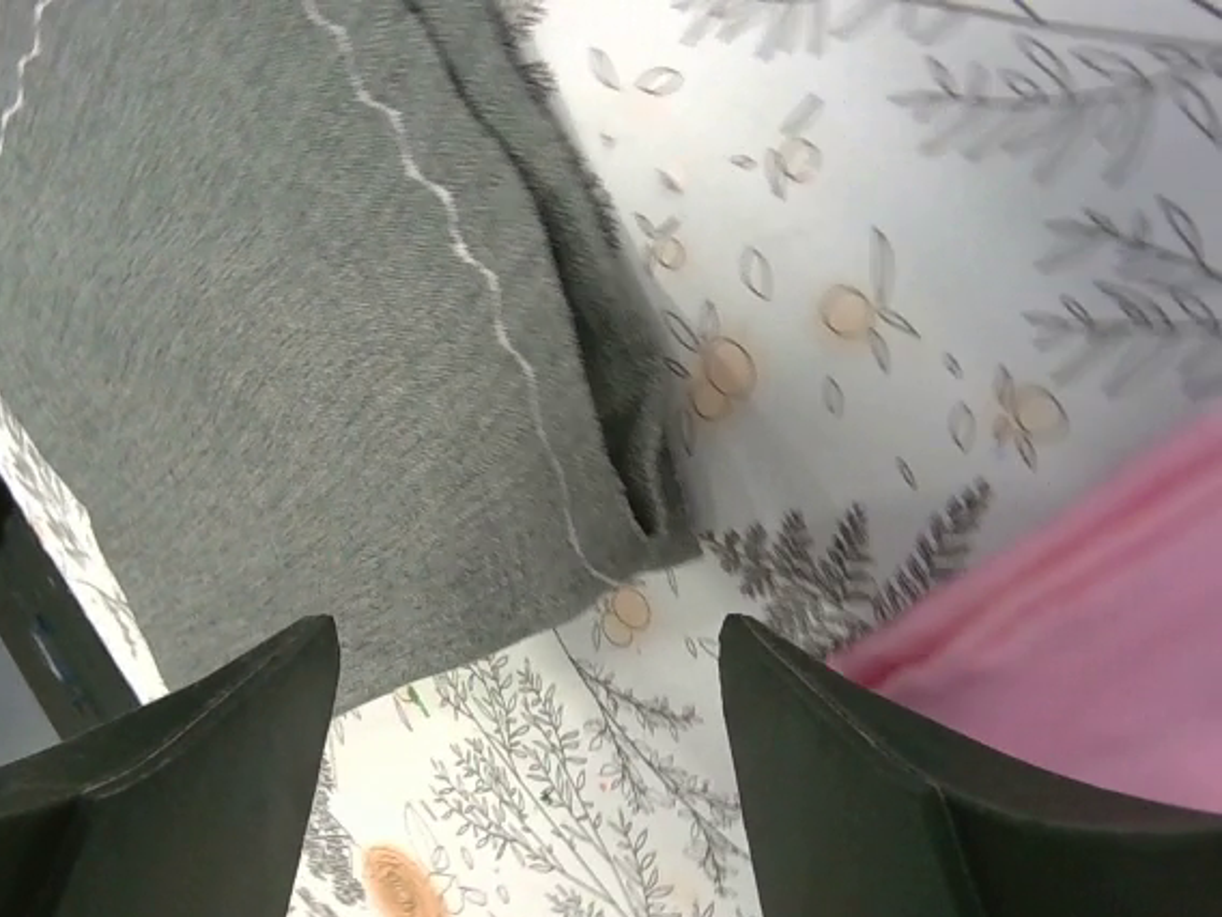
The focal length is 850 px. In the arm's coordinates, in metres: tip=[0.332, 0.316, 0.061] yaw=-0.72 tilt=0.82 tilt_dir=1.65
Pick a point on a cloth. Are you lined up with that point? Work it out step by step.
Cloth: at (254, 274)
Going straight down, the gripper lands at: (626, 577)
Offset right in the picture ≈ -0.128 m
Offset up in the picture ≈ 0.055 m
Picture right, in the arm's axes = (cos(yaw), sin(yaw)) = (cos(-0.72), sin(-0.72)) = (0.752, -0.659)
Picture up, in the arm's axes = (-sin(yaw), cos(yaw)) = (0.659, 0.752)
Move = offset right * picture right + offset up * picture up = -0.128 * (0.752, -0.659) + 0.055 * (0.659, 0.752) = (-0.060, 0.126) m
Goal = tip + move = (0.332, 0.316) + (-0.060, 0.126) = (0.272, 0.442) m
Length of the move = sqrt((-0.060)^2 + 0.126^2) = 0.140 m
Lined up (within 0.02 m)? 0.140 >= 0.02, so no
